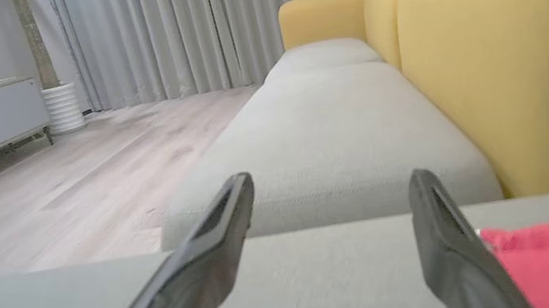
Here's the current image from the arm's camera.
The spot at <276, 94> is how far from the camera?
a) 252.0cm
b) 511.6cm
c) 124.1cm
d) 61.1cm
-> c)
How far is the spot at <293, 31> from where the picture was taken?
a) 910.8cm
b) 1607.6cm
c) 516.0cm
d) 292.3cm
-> d)
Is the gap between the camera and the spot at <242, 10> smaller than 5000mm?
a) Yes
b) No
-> a)
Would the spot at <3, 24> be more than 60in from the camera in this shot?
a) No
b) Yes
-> b)
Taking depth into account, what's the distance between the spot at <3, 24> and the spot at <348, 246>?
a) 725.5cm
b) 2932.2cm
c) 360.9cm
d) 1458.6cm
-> c)
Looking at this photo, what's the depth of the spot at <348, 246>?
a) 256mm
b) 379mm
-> b)
